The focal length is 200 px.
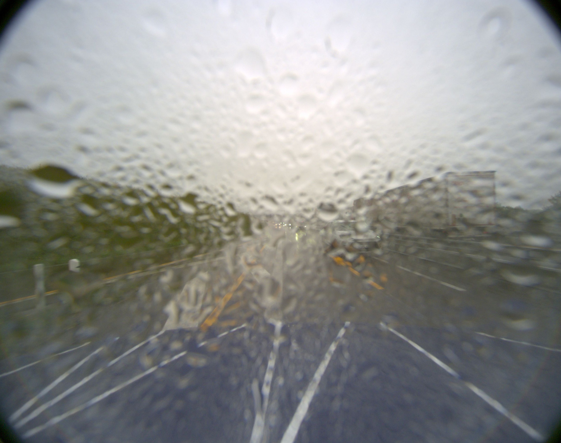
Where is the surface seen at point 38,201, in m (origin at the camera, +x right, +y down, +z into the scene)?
(-17.57, -1.63, 14.22)

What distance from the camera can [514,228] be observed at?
9.05 metres

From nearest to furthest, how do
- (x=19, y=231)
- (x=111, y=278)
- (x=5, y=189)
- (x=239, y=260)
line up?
(x=111, y=278) → (x=239, y=260) → (x=19, y=231) → (x=5, y=189)

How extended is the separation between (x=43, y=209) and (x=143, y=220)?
6634mm

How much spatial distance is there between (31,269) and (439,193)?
20099 mm

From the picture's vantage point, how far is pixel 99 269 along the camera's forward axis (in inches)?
583

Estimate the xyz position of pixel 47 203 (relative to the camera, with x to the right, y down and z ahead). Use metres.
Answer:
(-17.29, -1.51, 14.52)

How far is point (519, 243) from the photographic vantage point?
8977 millimetres

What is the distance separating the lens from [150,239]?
1752 centimetres

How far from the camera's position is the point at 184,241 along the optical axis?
17.1 meters

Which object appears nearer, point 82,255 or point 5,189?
point 82,255

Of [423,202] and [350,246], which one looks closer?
[350,246]

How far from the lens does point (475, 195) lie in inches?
346

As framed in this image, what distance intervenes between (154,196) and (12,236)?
15651mm

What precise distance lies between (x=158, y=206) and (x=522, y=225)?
30.9 meters

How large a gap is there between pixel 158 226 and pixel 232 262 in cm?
1576

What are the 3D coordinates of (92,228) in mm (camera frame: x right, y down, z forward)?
(-14157, 335, 14791)

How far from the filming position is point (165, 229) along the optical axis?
20.6m

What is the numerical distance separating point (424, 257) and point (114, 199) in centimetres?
2556

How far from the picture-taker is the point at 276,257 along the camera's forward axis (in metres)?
9.58

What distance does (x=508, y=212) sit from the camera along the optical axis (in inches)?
354

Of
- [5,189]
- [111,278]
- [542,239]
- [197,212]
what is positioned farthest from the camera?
[197,212]

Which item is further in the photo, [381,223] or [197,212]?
[197,212]
